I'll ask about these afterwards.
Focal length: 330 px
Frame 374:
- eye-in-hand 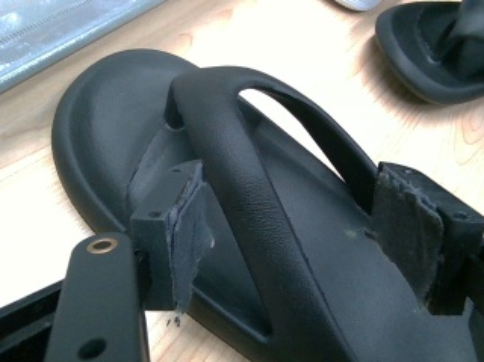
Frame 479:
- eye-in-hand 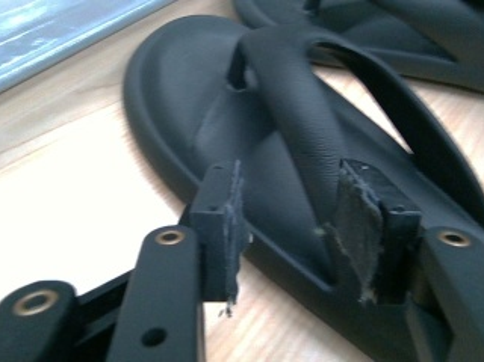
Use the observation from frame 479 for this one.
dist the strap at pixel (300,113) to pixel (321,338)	4.1 in
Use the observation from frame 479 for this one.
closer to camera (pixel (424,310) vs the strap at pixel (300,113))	pixel (424,310)
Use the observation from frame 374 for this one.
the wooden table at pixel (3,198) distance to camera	6.4 in
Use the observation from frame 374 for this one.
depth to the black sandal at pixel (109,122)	7.0 in
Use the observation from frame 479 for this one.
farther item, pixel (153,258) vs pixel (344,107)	pixel (344,107)
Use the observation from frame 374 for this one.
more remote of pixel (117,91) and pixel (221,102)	pixel (117,91)
